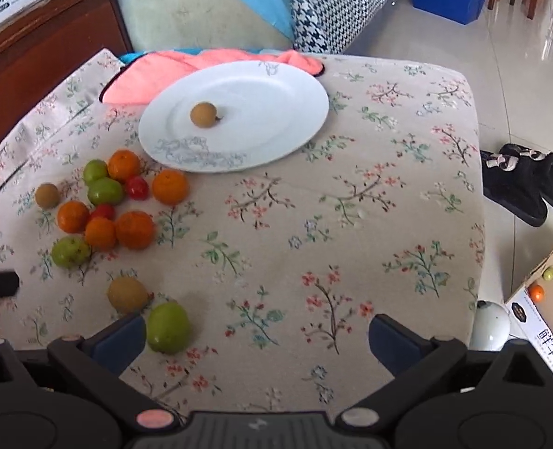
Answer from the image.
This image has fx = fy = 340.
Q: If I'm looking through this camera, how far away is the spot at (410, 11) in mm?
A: 1456mm
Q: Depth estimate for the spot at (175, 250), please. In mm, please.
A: 269mm
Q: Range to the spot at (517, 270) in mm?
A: 576mm
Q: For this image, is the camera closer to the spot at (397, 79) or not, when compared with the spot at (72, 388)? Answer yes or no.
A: No
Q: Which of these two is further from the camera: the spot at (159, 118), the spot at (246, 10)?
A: The spot at (246, 10)
